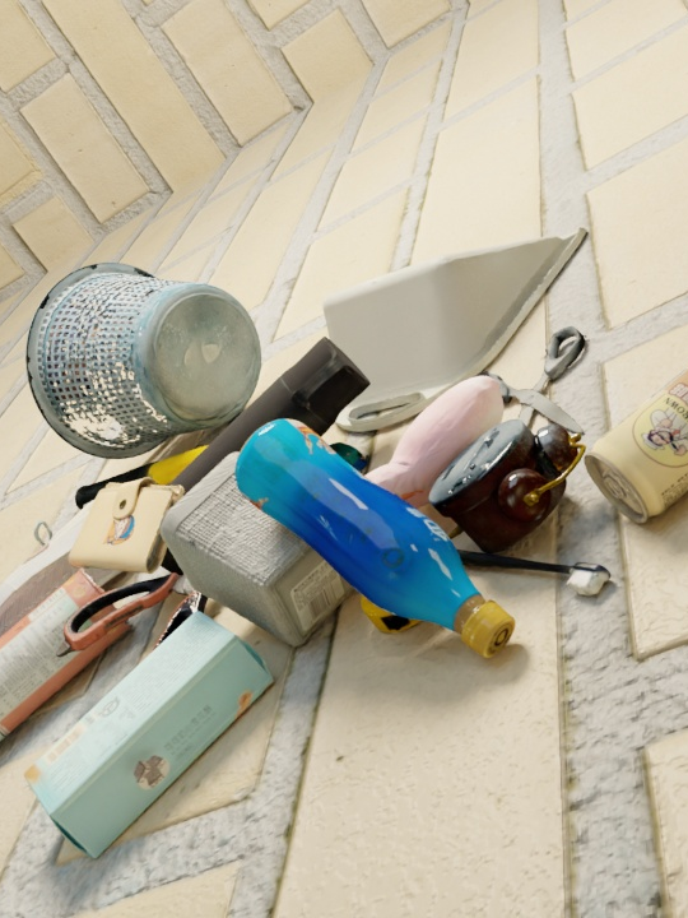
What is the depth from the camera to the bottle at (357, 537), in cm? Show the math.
Edge pixels: (248, 441), (505, 645)
True span across the line of sight ~ 21.0 cm
Span in the image = sqrt((505 - 248)**2 + (645 - 441)**2) = 328 px
Focal length ~ 1170 px
Distance from the camera = focal length * true span / span in the image = 1170 * 21.0 / 328 = 74.9 cm
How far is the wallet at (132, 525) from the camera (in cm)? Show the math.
Edge pixels: (69, 562), (182, 489)
True span across the line of sight ~ 11.7 cm
Span in the image = sqrt((182 - 69)**2 + (562 - 489)**2) = 135 px
Distance from the camera = focal length * true span / span in the image = 1170 * 11.7 / 135 = 101.4 cm
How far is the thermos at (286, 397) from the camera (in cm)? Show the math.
Edge pixels: (181, 493), (339, 348)
True span across the line of sight ~ 18.8 cm
Span in the image = sqrt((339 - 181)**2 + (493 - 348)**2) = 214 px
Distance from the camera = focal length * true span / span in the image = 1170 * 18.8 / 214 = 102.8 cm
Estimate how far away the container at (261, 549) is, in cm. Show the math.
Edge pixels: (188, 491), (311, 636)
True span across the line of sight ~ 13.9 cm
Span in the image = sqrt((311 - 188)**2 + (636 - 491)**2) = 190 px
Distance from the camera = focal length * true span / span in the image = 1170 * 13.9 / 190 = 85.6 cm
